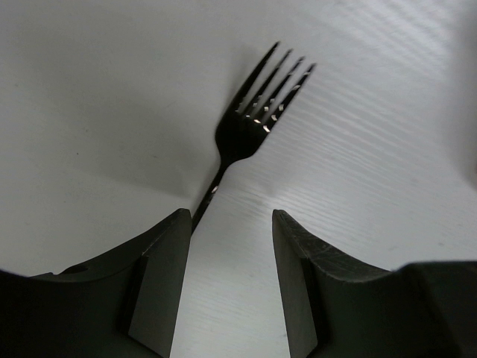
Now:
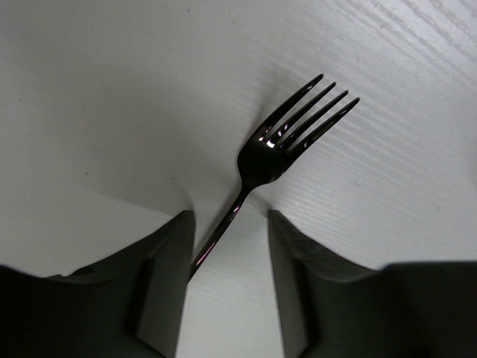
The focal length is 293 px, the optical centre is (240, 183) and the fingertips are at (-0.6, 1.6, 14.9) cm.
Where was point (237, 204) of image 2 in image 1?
[216, 182]
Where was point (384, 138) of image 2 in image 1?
[352, 110]
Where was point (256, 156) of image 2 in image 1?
[232, 132]
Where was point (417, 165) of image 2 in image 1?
[386, 136]
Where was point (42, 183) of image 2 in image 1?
[38, 164]
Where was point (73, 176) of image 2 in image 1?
[65, 156]
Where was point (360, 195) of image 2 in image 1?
[336, 170]
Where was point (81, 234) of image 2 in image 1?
[74, 214]
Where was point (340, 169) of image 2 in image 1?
[312, 141]
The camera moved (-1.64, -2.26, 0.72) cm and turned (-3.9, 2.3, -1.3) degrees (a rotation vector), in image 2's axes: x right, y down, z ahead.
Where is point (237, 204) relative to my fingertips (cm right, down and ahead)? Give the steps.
Match in image 1: (216, 182)
Lens distortion: small
Corrected for the turn = (216, 182) rotated by (3.9, -2.3, 1.3) degrees = (204, 161)
Parallax in y = 161 − 204 = -43 px
Pixels from centre = 161 − 183 = -22 px
Depth = (focal length × move down − pixels from centre × move ahead) / parallax = (293 × (-2.26) − (-22) × 0.72) / (-43) = (-662.18 − (-15.84)) / (-43) = -646.34 / (-43) = 15.0 cm
Right of the camera = (x − centre x) × depth / focal length = (237 − 240) × 15.0 / 293 = -0.2 cm
Down from the camera = (y − centre y) × depth / focal length = (204 − 183) × 15.0 / 293 = 1.1 cm
From the fingertips = (right, down, depth) − fingertips = (-0.2, 1.1, 15.0) − (-0.6, 1.6, 14.9) = (0.4, -0.5, 0.1) cm
Between the fingers? yes
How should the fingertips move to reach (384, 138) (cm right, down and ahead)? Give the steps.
Match in image 1: (352, 110)
Lens distortion: small
Corrected for the turn = (352, 110) rotated by (3.9, -2.3, 1.3) degrees = (343, 92)
Parallax in y = 92 − 138 = -46 px
Pixels from centre = 92 − 183 = -91 px
Depth = (focal length × move down − pixels from centre × move ahead) / parallax = (293 × (-2.26) − (-91) × 0.72) / (-46) = (-662.18 − (-65.52)) / (-46) = -596.66 / (-46) = 13.0 cm
Right of the camera = (x − centre x) × depth / focal length = (384 − 240) × 13.0 / 293 = 6.4 cm
Down from the camera = (y − centre y) × depth / focal length = (138 − 183) × 13.0 / 293 = -2.0 cm
From the fingertips = (right, down, depth) − fingertips = (6.4, -2.0, 13.0) − (-0.6, 1.6, 14.9) = (7.0, -3.6, -1.9) cm
Between the fingers? no
